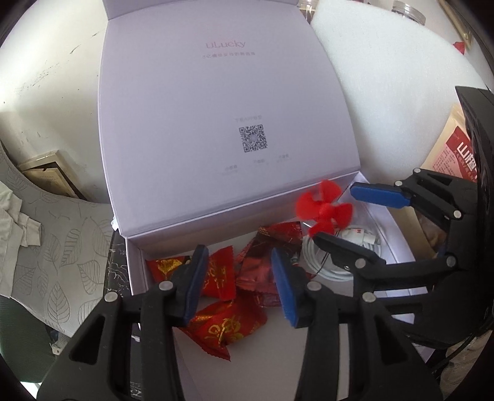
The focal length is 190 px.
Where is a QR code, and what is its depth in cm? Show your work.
Pixel: (253, 135)
Edge pixels: (250, 125), (256, 150)
Size in pixels = sqrt((256 - 250)^2 + (150 - 125)^2) = 26 px
Physical size: about 1.9 cm
Distance = focal length * physical size / size in pixels = 190 * 1.9 / 26 = 13.9 cm
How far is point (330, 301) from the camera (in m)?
0.06
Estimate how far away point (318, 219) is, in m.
0.15
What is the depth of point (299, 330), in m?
0.13
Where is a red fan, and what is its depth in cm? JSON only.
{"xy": [328, 215], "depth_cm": 14.5}
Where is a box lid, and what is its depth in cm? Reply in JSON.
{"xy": [201, 133], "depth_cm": 12.3}
